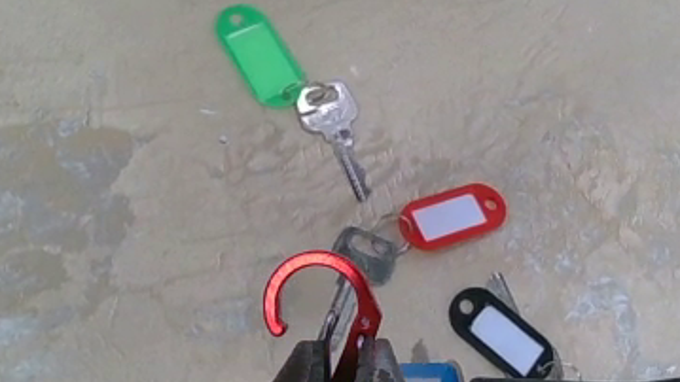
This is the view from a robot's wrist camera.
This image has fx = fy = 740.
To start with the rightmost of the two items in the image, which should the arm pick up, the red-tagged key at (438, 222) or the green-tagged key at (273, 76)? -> The red-tagged key
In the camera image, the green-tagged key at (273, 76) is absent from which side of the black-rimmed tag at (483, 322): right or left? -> Right
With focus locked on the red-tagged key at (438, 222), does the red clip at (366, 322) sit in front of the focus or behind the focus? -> In front of the focus
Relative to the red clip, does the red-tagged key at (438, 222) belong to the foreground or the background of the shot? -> The background
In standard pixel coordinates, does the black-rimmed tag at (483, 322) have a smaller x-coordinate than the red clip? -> No
